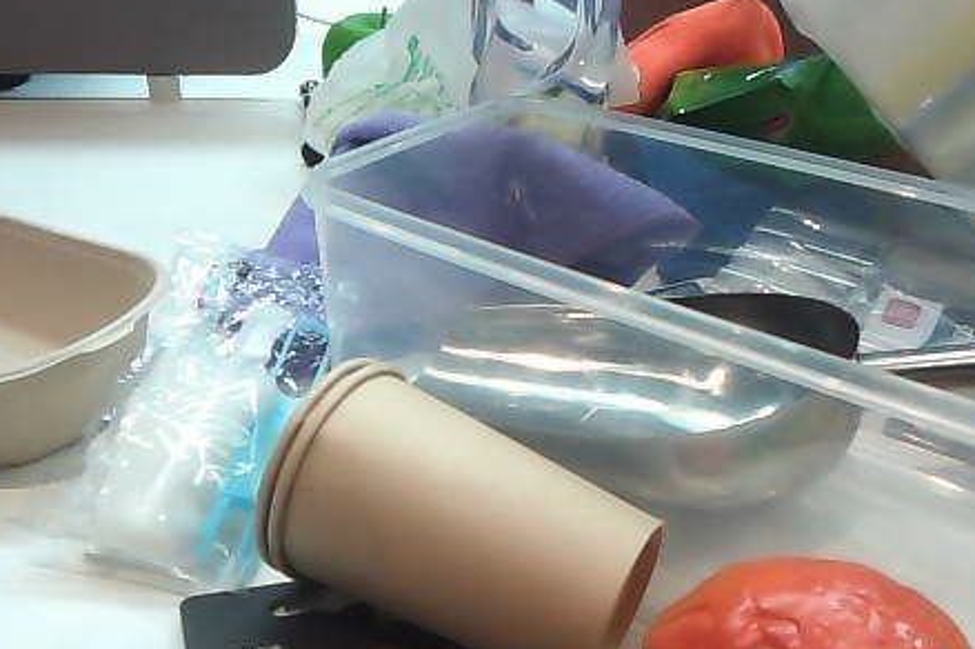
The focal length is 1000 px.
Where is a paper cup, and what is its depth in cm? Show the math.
Pixel: (398, 503)
Edge pixels: (410, 619), (501, 437)
Apparent span = sqrt((501 - 410)**2 + (619 - 437)**2) = 203 px
Actual span ~ 5.7 cm
Distance = focal length * actual span / apparent span = 1000 * 5.7 / 203 = 28.1 cm
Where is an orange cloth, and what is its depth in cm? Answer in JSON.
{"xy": [736, 30], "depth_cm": 56.1}
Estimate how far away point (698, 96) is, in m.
0.500
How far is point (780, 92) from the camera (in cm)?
46.3
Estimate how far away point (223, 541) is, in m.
0.320
